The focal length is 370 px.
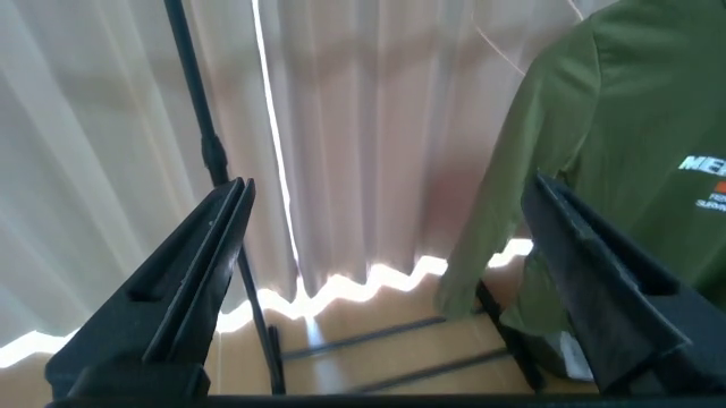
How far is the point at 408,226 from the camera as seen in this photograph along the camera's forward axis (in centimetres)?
113.1

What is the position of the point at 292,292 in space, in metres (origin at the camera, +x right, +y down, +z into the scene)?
(-0.214, 0.291, 1.186)

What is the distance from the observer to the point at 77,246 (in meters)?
0.92

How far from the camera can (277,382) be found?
1.01 metres

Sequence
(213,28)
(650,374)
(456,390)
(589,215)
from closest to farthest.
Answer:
(650,374)
(589,215)
(213,28)
(456,390)

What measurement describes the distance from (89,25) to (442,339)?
3.747 feet

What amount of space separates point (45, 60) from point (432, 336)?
1.14 meters

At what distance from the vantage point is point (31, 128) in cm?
71.9

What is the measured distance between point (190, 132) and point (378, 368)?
31.85 inches

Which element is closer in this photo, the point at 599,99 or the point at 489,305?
the point at 599,99

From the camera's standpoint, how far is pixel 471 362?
3.566 feet

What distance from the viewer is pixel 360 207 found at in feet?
3.35

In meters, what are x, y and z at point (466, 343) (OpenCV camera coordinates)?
(0.328, 0.434, 1.128)

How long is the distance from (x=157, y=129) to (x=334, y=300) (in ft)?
2.44

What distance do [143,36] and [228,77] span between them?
156mm

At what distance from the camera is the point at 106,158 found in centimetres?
79.0

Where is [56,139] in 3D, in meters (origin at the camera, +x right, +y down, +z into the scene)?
(-0.612, -0.124, 0.745)

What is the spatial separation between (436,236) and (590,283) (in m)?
1.10

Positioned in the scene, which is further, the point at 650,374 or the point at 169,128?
the point at 169,128

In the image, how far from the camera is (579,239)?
121 mm

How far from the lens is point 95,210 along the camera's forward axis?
86.9 cm

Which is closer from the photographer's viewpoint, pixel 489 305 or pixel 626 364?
pixel 626 364

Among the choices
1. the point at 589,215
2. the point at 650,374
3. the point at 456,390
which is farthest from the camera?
the point at 456,390
